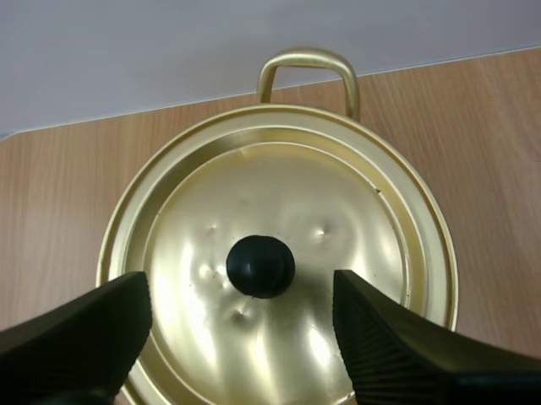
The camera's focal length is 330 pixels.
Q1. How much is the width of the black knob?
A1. 3.0 cm

